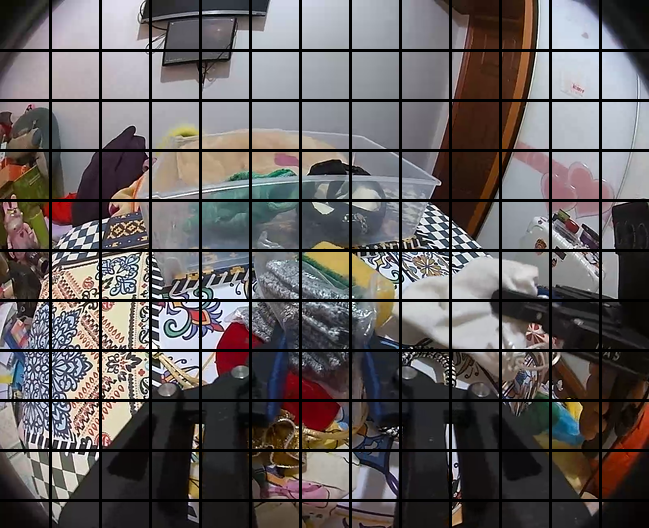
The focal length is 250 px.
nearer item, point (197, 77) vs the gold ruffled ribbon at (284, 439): The gold ruffled ribbon at (284, 439).
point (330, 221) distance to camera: 20 cm.
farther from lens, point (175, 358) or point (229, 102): Point (229, 102).
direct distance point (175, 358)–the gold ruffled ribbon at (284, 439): 9 cm.
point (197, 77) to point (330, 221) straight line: 149 cm.
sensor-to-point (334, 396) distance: 11 cm.
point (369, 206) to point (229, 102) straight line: 147 cm.
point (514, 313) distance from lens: 13 cm.
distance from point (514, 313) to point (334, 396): 13 cm.
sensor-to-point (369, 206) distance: 21 cm.
